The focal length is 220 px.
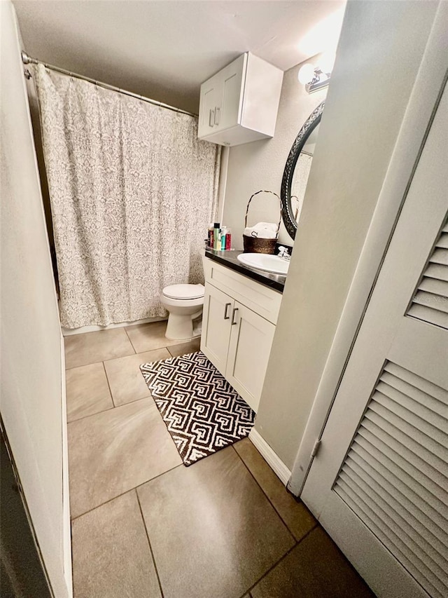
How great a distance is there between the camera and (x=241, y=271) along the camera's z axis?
3.97ft

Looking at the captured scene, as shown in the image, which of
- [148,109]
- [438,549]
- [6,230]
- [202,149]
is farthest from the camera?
[202,149]

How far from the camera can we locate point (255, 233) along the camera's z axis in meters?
1.60

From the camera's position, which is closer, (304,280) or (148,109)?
(304,280)

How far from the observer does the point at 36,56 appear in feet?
5.07

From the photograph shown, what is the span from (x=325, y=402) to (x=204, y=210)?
1.94 meters

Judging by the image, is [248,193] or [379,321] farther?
[248,193]

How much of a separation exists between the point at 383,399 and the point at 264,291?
0.61 meters

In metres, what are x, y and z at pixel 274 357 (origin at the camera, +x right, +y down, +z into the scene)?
(0.23, 0.27, 1.03)

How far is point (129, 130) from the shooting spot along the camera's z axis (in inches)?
66.4

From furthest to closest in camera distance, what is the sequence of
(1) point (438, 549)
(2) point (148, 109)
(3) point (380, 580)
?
(2) point (148, 109)
(3) point (380, 580)
(1) point (438, 549)

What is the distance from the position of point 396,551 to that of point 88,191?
242 centimetres

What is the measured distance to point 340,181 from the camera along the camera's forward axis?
70cm

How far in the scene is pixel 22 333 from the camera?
1.72ft

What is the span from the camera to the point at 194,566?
78 centimetres

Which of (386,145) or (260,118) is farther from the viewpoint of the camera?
(260,118)

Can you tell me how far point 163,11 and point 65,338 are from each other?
7.23 ft

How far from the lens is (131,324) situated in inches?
87.9

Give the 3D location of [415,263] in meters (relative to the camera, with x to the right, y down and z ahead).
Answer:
(0.48, -0.09, 0.56)

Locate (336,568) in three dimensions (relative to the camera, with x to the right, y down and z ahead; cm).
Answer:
(40, 97, 80)

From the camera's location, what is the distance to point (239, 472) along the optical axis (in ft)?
3.51

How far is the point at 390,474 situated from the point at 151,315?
6.72 ft

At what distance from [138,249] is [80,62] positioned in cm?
131
